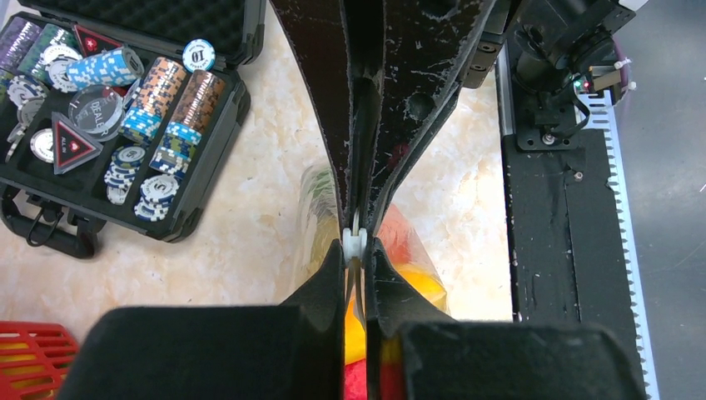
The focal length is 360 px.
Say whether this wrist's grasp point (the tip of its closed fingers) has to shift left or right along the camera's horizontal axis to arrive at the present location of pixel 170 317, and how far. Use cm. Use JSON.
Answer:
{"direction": "left", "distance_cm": 1.8}

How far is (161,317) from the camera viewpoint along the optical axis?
33mm

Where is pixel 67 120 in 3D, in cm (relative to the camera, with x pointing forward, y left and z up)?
(41.1, 33.6, 9.2)

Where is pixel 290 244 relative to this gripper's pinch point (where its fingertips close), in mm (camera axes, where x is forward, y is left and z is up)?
(268, 80, -32)

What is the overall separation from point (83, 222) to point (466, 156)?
1.445ft

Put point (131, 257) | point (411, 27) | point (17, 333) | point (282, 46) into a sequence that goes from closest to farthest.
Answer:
point (411, 27) < point (17, 333) < point (131, 257) < point (282, 46)

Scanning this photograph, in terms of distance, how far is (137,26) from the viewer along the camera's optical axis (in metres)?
0.444

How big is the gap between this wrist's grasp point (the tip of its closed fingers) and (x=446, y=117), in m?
0.067

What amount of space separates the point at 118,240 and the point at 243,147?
188mm

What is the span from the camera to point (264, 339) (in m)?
0.032

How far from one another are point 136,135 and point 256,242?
6.95 inches

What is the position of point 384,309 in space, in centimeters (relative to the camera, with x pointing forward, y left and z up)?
(7.9, -0.6, -2.4)

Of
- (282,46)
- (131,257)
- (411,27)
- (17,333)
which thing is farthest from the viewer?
(282,46)

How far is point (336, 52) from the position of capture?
0.305 feet

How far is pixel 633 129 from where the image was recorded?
16.36 inches

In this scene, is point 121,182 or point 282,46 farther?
point 282,46

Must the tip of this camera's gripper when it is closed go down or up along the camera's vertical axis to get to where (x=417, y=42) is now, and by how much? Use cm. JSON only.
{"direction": "up", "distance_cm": 5.5}

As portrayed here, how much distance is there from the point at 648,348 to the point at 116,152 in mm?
605

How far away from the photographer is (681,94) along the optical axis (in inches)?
16.53

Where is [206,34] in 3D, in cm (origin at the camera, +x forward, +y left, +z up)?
(43.0, 18.3, 19.9)

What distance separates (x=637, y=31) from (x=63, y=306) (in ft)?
2.534

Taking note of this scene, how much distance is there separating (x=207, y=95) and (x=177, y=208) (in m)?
0.130

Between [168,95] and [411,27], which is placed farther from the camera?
[168,95]

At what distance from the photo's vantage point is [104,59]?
1.320 feet

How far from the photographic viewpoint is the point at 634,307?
1.214 ft

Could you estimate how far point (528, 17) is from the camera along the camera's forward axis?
33.5cm

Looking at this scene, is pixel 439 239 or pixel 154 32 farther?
pixel 154 32
